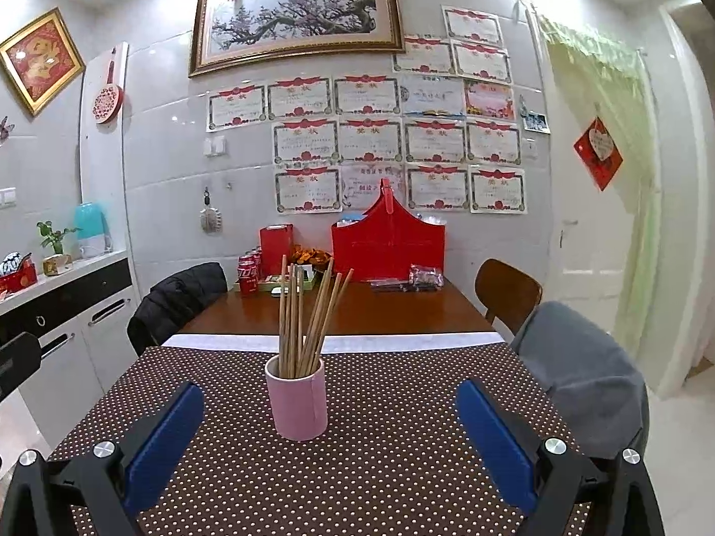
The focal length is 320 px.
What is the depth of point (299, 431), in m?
0.411
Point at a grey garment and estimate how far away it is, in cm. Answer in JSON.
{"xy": [590, 379], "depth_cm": 41.4}
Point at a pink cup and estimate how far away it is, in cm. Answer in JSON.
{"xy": [296, 400], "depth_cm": 39.4}
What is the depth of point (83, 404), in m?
0.996
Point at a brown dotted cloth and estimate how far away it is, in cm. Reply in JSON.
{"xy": [381, 522], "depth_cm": 27.8}
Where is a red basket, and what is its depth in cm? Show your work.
Position in the image: (381, 246)
Edge pixels: (331, 231), (444, 227)
Apparent size = sqrt((444 - 331)**2 + (231 - 227)**2) = 113 px
Real size ~ 40.4 cm
Distance = focal length * real size / apparent size = 320 * 40.4 / 113 = 114.4 cm
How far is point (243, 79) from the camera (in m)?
1.108
